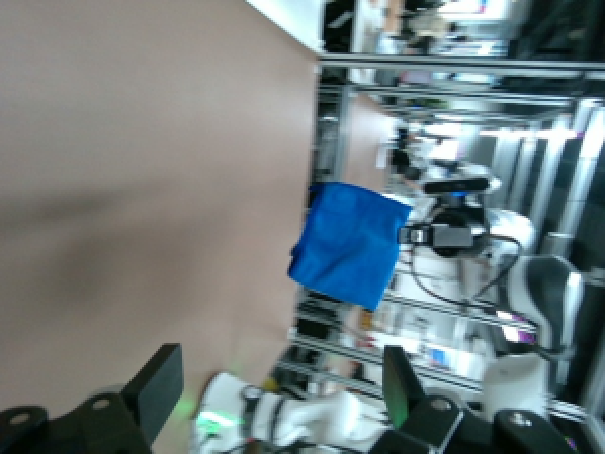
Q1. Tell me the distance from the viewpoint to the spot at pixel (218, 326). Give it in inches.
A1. 37.8 inches

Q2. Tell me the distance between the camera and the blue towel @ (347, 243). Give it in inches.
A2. 21.1 inches

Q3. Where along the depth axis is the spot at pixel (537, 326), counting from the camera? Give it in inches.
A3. 24.0 inches

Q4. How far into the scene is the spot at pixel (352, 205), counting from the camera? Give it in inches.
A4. 21.4 inches

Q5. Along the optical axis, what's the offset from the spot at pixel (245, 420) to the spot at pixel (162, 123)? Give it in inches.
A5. -10.5 inches

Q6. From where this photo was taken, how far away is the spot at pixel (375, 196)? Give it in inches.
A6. 21.5 inches

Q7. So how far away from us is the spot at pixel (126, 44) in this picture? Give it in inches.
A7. 21.3 inches

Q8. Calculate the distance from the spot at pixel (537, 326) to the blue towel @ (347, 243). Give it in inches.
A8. 14.3 inches

